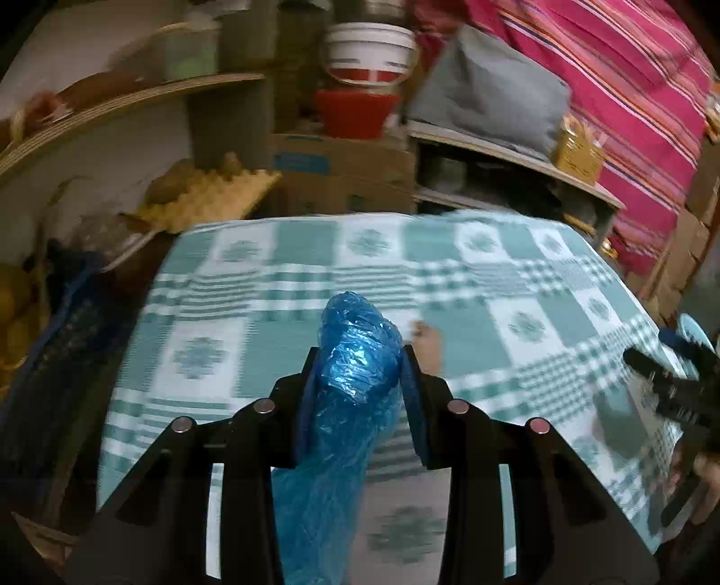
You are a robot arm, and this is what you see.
How far into the scene is the spot at (452,261), counting from the camera? (in inches) Reply in plain English.
Estimated at 12.8 inches.
What's the depth to the spot at (499,409)? (in inches) Reply in plain English.
That's 7.3 inches.
i need the depth for the spot at (561,312)
(in inches) Reply in plain English.
It's 10.6 inches away.
Along the viewing direction, how far away is the spot at (155,398)? (in inches) Reply in plain English.
Maybe 6.6 inches.
Depth reading at the spot at (146,383)? (in inches) Reply in plain English.
Around 6.8 inches.
